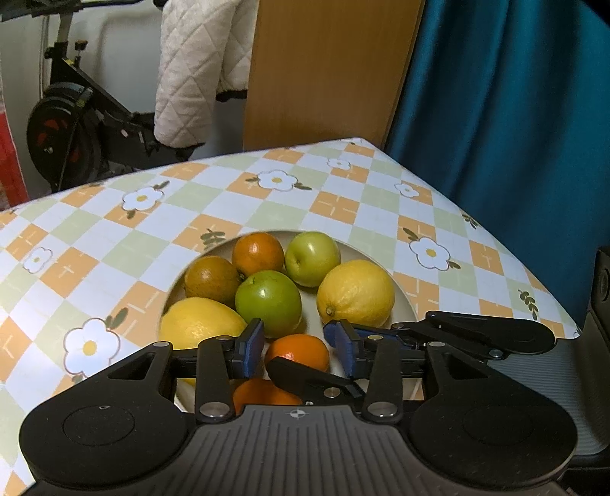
- Find the distance between the spot at (422, 120) and the camera. A rough figure will do.
- 20 inches
- Check which of the spot at (419, 115) and the spot at (465, 372) is farther from the camera.
- the spot at (419, 115)
- Report the depth value at the spot at (235, 139). A rough figure will do.
- 42 inches
- From the spot at (235, 139), how far is the spot at (344, 155)? A rough figure will do.
- 30 inches
- Camera-to-spot at (184, 237) range? A rough figure will do.
- 11 inches
- Tell me if the spot at (344, 155) is farther away than the spot at (261, 134). Yes or no?
- no
- Based on this photo, what's the distance between the spot at (465, 372) and the spot at (422, 120)? A rough figure will do.
- 23 inches
